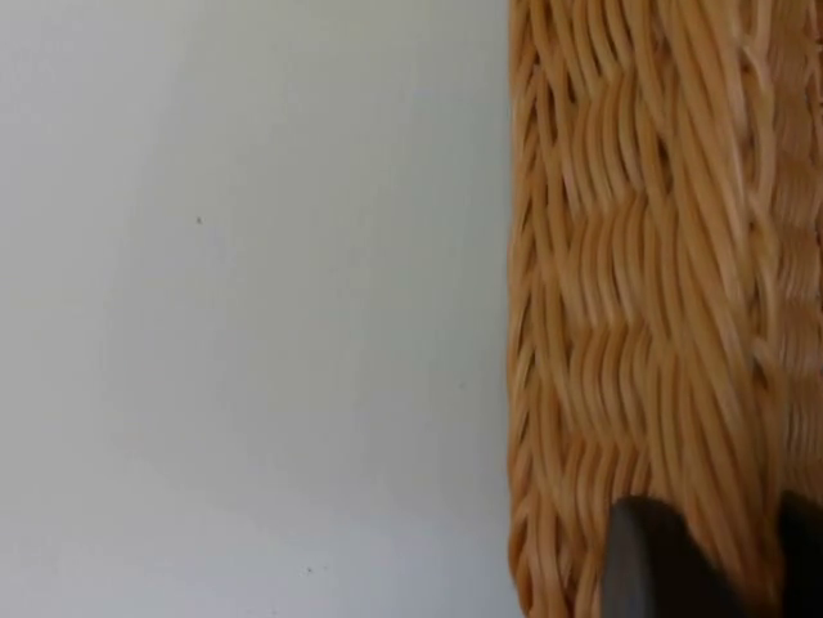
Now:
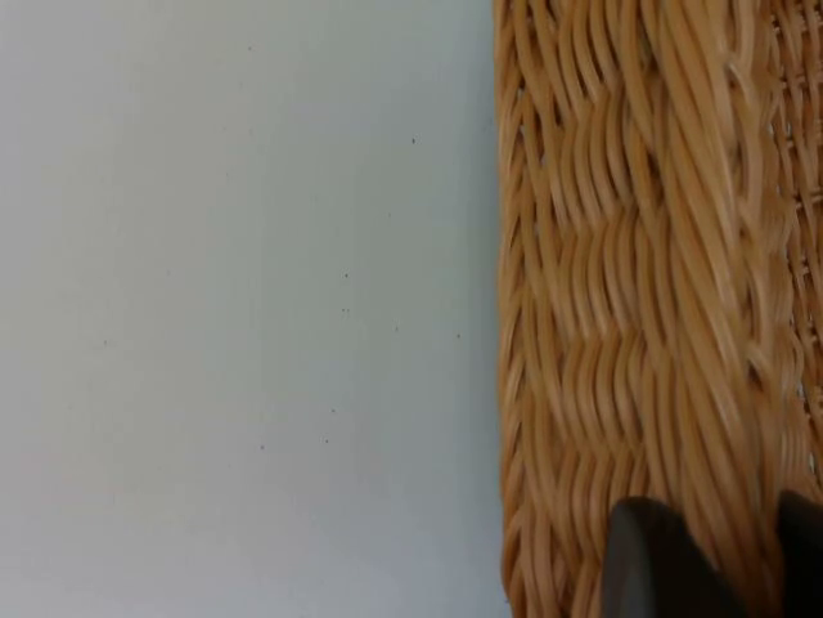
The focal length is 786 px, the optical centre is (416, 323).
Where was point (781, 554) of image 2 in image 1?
on the gripper
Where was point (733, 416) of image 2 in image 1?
moved
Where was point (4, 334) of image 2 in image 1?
[238, 247]
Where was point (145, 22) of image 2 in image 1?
out of view
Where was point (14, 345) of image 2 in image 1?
[247, 259]
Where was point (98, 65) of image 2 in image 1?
out of view
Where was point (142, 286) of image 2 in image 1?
[367, 206]
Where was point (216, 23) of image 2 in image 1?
out of view
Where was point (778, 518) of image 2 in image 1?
on the gripper
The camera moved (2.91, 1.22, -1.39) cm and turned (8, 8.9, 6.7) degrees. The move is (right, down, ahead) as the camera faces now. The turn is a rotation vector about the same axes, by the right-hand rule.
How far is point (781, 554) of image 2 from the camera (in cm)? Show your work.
Same point in image 1: it moves with the camera, so can't triangulate
Estimated depth ~ 11.5 cm
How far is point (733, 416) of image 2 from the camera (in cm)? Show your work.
Same point in image 1: it moved, so can't triangulate
Estimated depth ~ 11.4 cm
